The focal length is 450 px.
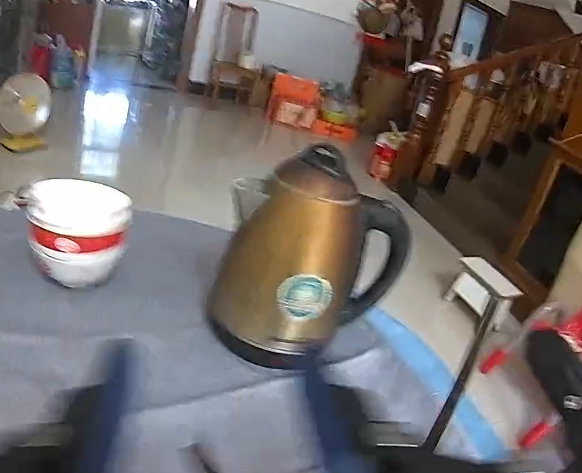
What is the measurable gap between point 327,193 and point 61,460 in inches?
14.76

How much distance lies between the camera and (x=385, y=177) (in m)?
3.369

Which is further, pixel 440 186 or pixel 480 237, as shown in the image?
pixel 440 186

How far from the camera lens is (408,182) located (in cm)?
318.1

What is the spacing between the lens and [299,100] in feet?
13.584

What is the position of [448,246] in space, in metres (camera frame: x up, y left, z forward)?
(-0.057, -0.963, 2.619)

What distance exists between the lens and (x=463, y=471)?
7.5 cm

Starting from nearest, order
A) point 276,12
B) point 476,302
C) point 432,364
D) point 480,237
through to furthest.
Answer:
point 432,364
point 476,302
point 480,237
point 276,12

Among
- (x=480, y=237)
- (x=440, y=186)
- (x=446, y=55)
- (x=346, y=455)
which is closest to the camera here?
(x=346, y=455)

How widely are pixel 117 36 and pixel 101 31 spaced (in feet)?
0.589

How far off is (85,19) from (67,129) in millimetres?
1738

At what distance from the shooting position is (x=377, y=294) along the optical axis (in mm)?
538

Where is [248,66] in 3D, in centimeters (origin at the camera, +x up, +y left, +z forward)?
(167.7, 38.0, 420.0)

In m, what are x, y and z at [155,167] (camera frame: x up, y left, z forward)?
(0.397, 0.761, 2.444)

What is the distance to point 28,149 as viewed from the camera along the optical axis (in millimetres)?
2178

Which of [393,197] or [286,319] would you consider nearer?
[286,319]

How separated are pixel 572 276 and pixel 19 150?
9.185ft

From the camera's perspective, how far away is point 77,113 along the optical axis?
9.746ft

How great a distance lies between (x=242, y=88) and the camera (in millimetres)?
4285

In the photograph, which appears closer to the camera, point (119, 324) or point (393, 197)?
point (119, 324)

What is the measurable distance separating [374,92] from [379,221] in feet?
14.973

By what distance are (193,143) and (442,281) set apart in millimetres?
1868

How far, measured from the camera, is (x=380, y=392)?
465mm
